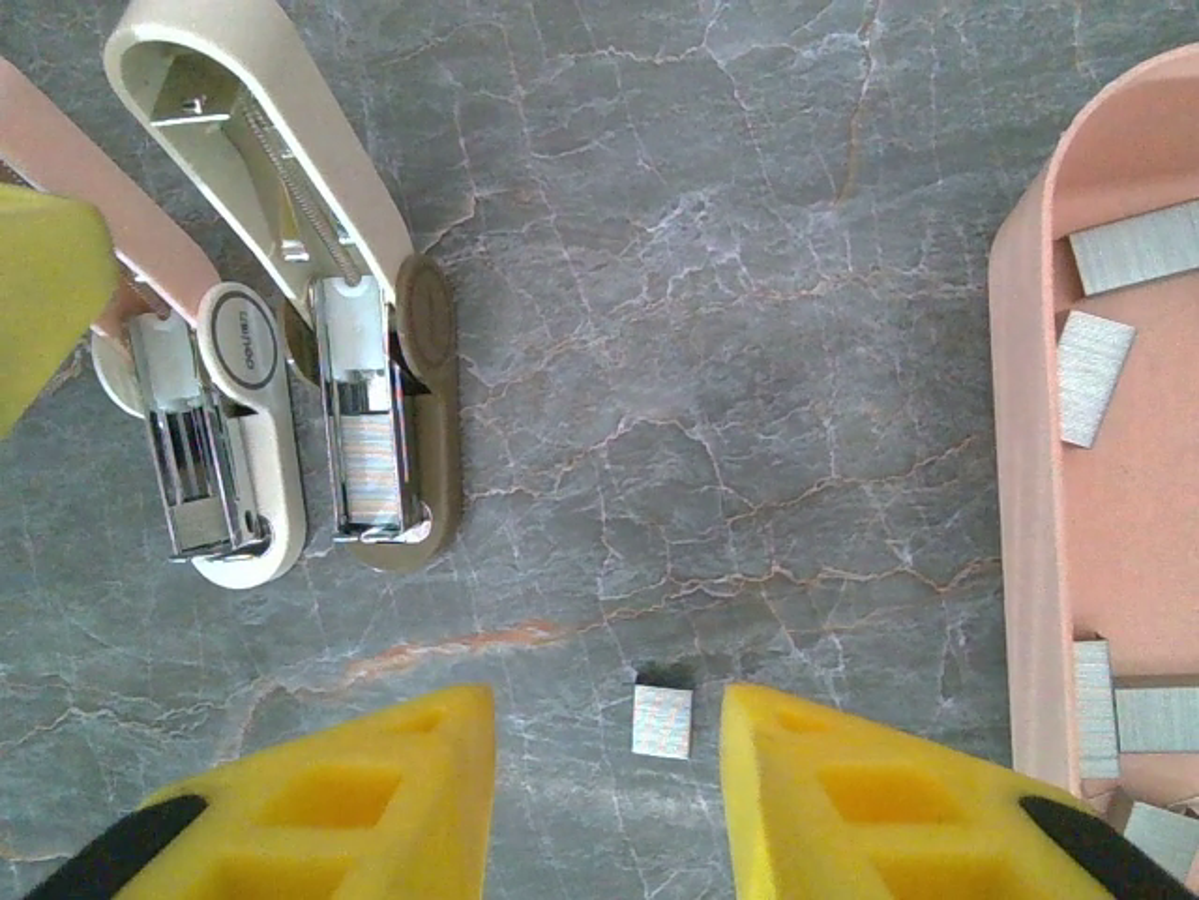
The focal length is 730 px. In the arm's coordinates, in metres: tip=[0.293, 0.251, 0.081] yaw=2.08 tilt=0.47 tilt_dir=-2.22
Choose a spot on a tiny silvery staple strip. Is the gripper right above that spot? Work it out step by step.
Tiny silvery staple strip: at (662, 720)
Spot straight below the gripper: (669, 601)
Offset right in the image ≈ -0.001 m
Offset up in the image ≈ -0.024 m
Image right, in the arm's axes = (cos(yaw), sin(yaw)) = (cos(2.08), sin(2.08)) = (-0.487, 0.873)
Image up, in the arm's axes = (-sin(yaw), cos(yaw)) = (-0.873, -0.487)
Move = offset right · image right + offset up · image up = -0.001 · (-0.487, 0.873) + (-0.024) · (-0.873, -0.487) = (0.021, 0.011) m
Target = tip + move = (0.293, 0.251) + (0.021, 0.011) = (0.314, 0.262) m
Length of the move = √(0.021² + 0.011²) = 0.024 m
Lined up (within 0.02 m)? 0.024 ≥ 0.02, so no
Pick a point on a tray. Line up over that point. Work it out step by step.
Tray: at (1027, 469)
Spot straight below the gripper: (669, 601)
Offset right in the image ≈ 0.062 m
Offset up in the image ≈ 0.031 m
Image right, in the arm's axes = (cos(yaw), sin(yaw)) = (cos(2.08), sin(2.08)) = (-0.487, 0.873)
Image up, in the arm's axes = (-sin(yaw), cos(yaw)) = (-0.873, -0.487)
Move = offset right · image right + offset up · image up = 0.062 · (-0.487, 0.873) + 0.031 · (-0.873, -0.487) = (-0.057, 0.039) m
Target = tip + move = (0.293, 0.251) + (-0.057, 0.039) = (0.236, 0.290) m
Length of the move = √((-0.057)² + 0.039²) = 0.069 m
Lined up already (within 0.02 m)? 0.069 ≥ 0.02, so no
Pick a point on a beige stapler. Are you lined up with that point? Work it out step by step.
Beige stapler: at (384, 432)
Spot straight below the gripper: (669, 601)
Offset right in the image ≈ -0.055 m
Offset up in the image ≈ 0.037 m
Image right, in the arm's axes = (cos(yaw), sin(yaw)) = (cos(2.08), sin(2.08)) = (-0.487, 0.873)
Image up, in the arm's axes = (-sin(yaw), cos(yaw)) = (-0.873, -0.487)
Move = offset right · image right + offset up · image up = -0.055 · (-0.487, 0.873) + 0.037 · (-0.873, -0.487) = (-0.006, -0.066) m
Target = tip + move = (0.293, 0.251) + (-0.006, -0.066) = (0.287, 0.185) m
Length of the move = √((-0.006)² + (-0.066)²) = 0.066 m
Lined up (within 0.02 m)? 0.066 ≥ 0.02, so no
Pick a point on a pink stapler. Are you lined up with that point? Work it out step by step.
Pink stapler: at (216, 441)
Spot straight below the gripper: (669, 601)
Offset right in the image ≈ -0.095 m
Offset up in the image ≈ 0.035 m
Image right, in the arm's axes = (cos(yaw), sin(yaw)) = (cos(2.08), sin(2.08)) = (-0.487, 0.873)
Image up, in the arm's axes = (-sin(yaw), cos(yaw)) = (-0.873, -0.487)
Move = offset right · image right + offset up · image up = -0.095 · (-0.487, 0.873) + 0.035 · (-0.873, -0.487) = (0.016, -0.100) m
Target = tip + move = (0.293, 0.251) + (0.016, -0.100) = (0.309, 0.151) m
Length of the move = √(0.016² + (-0.100)²) = 0.101 m
Lined up (within 0.02 m)? 0.101 ≥ 0.02, so no
